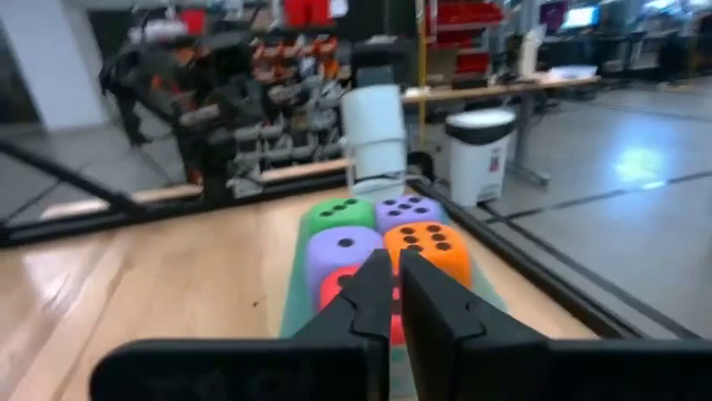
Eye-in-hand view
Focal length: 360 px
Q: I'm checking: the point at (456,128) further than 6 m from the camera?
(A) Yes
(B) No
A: (B) No
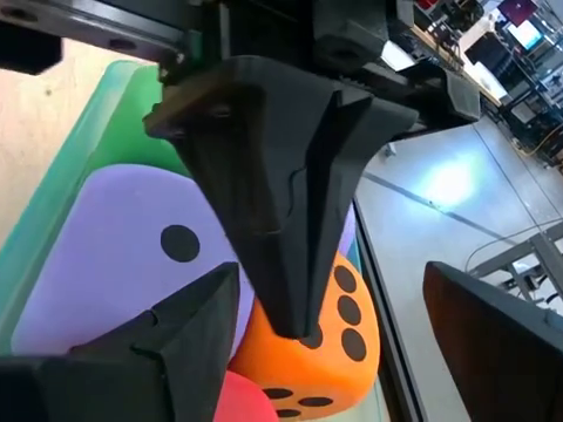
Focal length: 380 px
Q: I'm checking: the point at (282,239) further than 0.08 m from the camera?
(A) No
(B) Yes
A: (B) Yes
